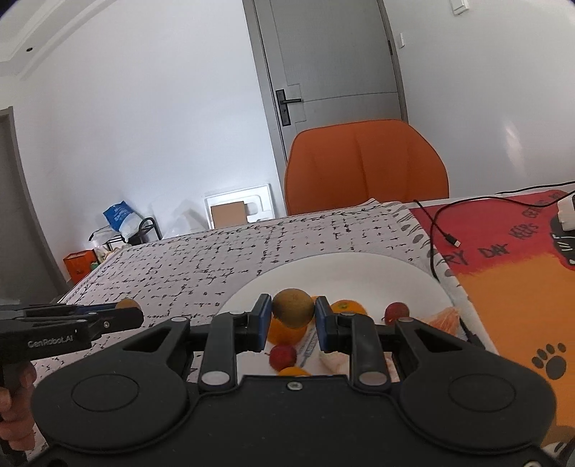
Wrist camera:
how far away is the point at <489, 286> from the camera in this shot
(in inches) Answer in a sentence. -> In camera coordinates, the point at <489, 286> has a depth of 9.6 inches.
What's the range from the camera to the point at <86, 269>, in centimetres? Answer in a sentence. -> The estimated depth of the point at <86, 269> from the camera is 189.6 centimetres.
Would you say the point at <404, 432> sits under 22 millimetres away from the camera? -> no
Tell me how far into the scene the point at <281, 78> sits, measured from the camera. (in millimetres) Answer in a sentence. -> Along the camera's viewing axis, the point at <281, 78> is 1442 millimetres out.
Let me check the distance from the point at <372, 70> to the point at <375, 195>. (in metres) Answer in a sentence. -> The vector from the point at <372, 70> to the point at <375, 195> has a length of 1.139 metres.
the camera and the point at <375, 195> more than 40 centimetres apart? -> yes
